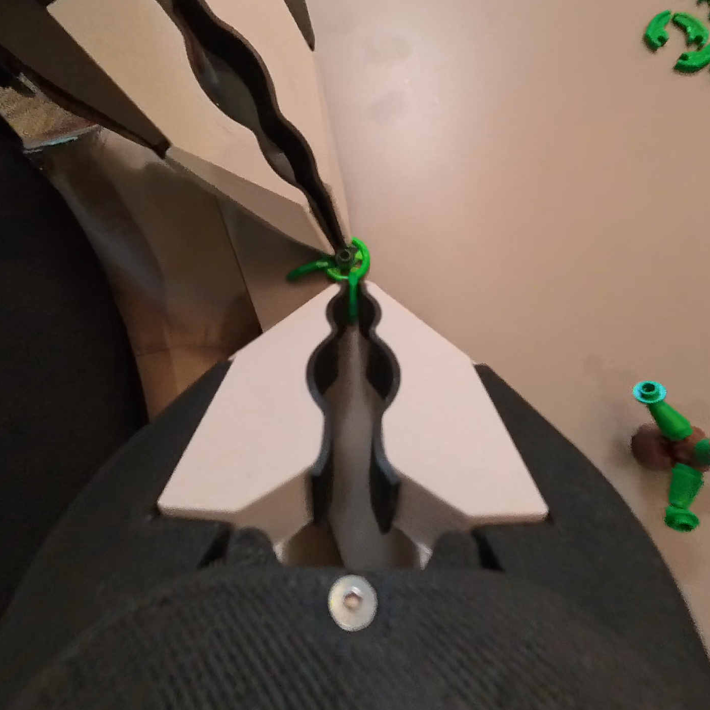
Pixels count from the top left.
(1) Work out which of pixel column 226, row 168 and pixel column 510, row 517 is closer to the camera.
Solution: pixel column 510, row 517
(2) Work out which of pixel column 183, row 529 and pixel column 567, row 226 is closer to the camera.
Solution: pixel column 183, row 529
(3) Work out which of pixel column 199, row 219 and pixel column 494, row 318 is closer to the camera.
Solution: pixel column 494, row 318
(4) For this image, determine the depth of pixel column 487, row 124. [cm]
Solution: approx. 16 cm
